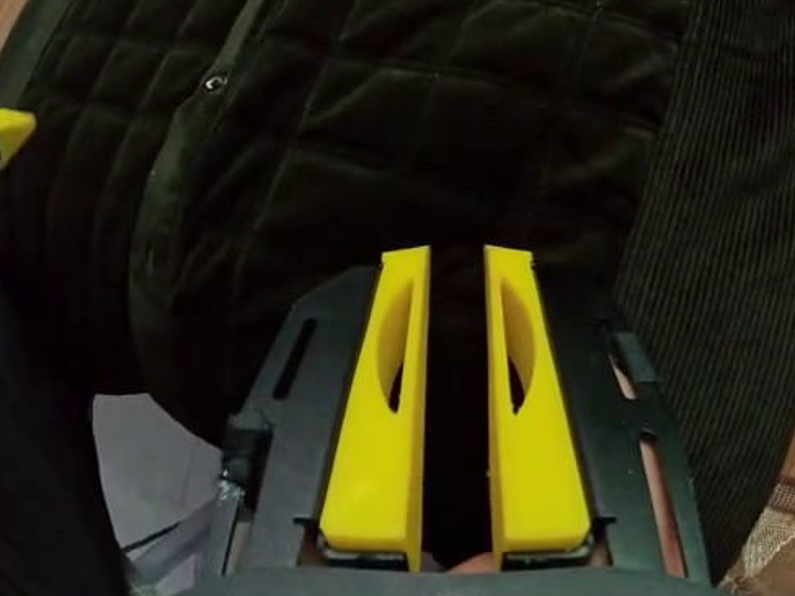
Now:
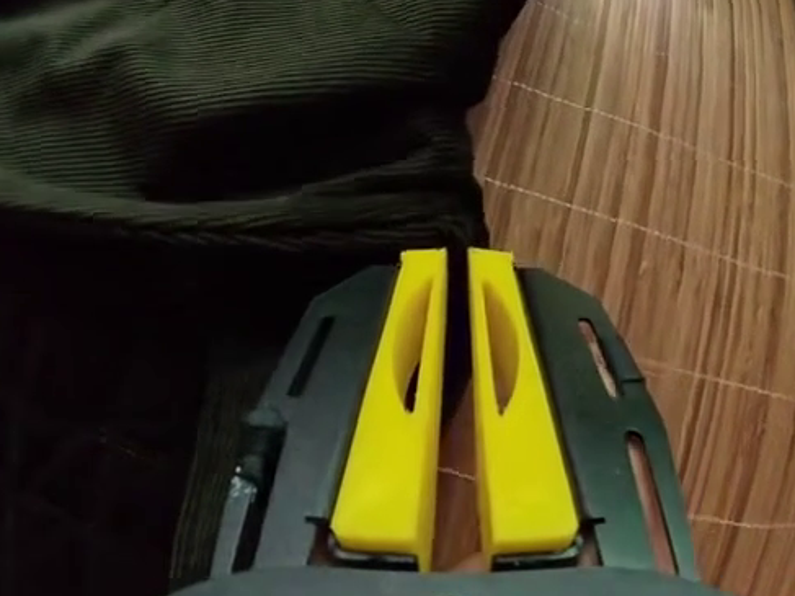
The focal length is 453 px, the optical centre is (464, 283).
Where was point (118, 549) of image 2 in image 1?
[600, 19]
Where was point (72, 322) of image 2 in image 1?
out of view
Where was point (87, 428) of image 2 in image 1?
out of view
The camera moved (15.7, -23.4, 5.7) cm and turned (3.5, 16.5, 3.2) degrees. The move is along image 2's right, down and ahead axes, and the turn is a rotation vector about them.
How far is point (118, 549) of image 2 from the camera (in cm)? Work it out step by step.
Match in image 1: (600, 19)
Lens distortion: too large to triangulate
Depth by eye ≈ 14.8 cm
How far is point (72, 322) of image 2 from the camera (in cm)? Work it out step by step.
Match in image 1: out of view, so can't triangulate
Depth by eye ≈ 15.8 cm
